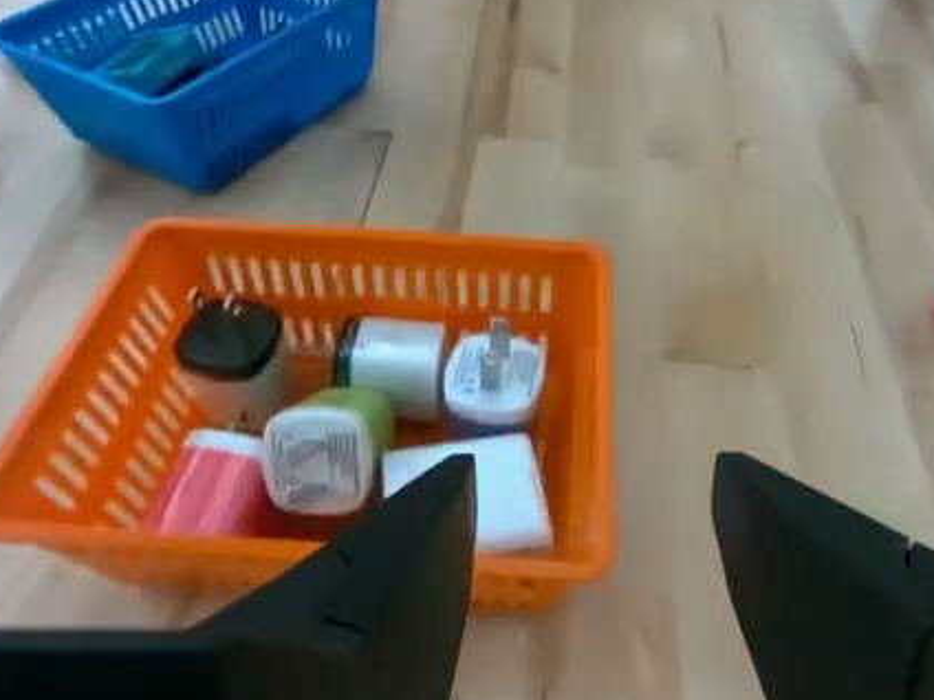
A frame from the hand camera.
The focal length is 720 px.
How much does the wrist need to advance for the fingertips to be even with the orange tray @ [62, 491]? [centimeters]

6.6 cm

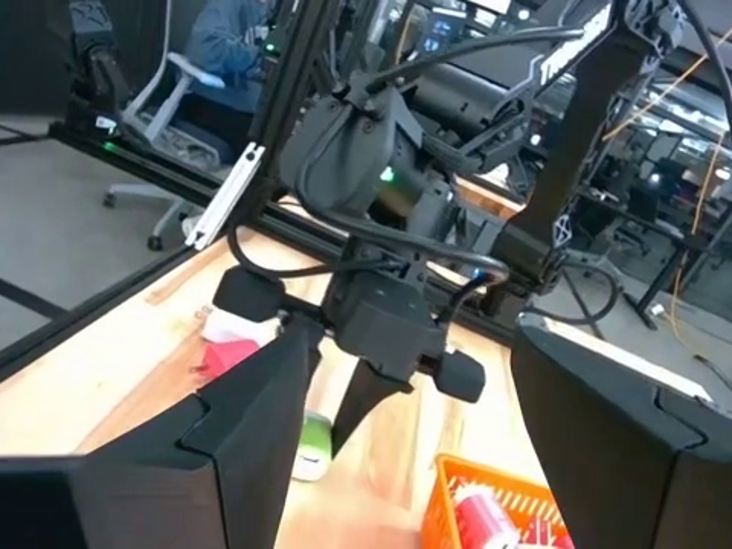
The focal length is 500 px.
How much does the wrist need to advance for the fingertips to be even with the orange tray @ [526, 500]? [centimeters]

17.0 cm

